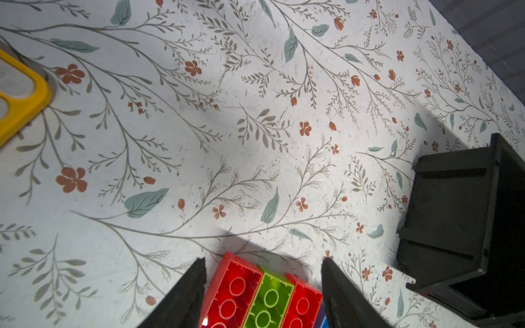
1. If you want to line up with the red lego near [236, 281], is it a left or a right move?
Left.
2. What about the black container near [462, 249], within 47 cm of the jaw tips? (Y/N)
Y.
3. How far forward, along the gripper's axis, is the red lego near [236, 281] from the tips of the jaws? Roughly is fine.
3 cm.
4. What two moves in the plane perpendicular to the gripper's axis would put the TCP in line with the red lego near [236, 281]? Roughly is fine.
Left 2 cm, then down 6 cm.
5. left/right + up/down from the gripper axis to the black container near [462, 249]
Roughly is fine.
Right 19 cm, then down 6 cm.
